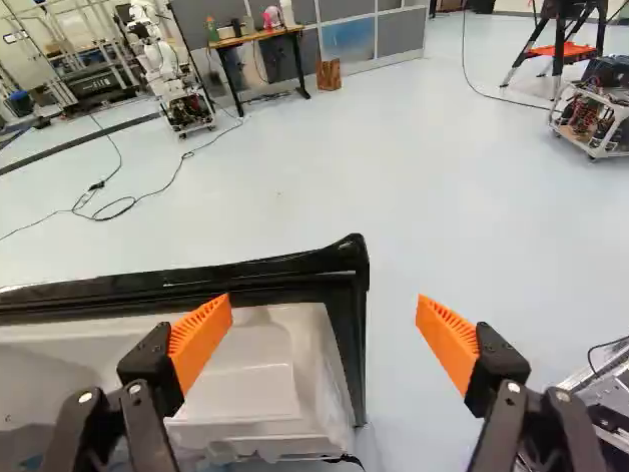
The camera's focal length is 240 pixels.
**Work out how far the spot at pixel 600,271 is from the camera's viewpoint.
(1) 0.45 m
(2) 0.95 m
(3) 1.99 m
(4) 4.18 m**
2

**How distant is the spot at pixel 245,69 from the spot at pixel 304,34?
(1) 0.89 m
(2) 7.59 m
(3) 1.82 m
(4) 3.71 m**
1

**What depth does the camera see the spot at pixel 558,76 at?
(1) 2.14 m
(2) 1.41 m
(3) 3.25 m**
1

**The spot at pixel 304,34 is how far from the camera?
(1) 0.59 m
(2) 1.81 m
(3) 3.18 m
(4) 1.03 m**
3

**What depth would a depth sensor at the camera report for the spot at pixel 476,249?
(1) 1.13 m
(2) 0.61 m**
1

